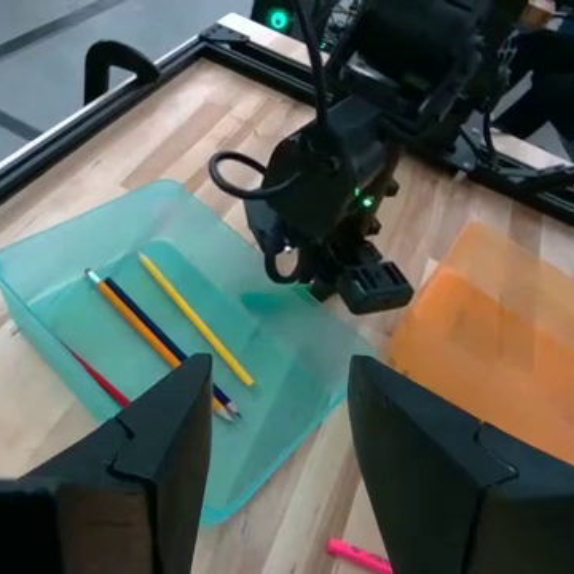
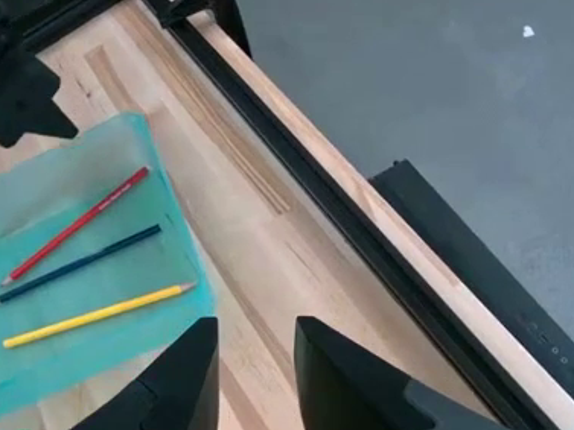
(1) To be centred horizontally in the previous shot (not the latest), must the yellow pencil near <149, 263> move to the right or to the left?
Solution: Right
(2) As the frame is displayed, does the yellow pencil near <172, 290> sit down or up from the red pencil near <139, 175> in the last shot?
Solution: Down
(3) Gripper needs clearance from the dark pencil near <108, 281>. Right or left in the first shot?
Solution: Right
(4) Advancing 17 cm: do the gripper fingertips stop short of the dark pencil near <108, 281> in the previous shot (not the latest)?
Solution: Yes
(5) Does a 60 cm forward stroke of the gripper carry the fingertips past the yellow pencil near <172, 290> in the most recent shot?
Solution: Yes
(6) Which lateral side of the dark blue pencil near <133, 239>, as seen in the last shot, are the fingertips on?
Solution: Right
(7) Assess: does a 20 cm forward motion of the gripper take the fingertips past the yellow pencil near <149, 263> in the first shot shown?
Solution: No
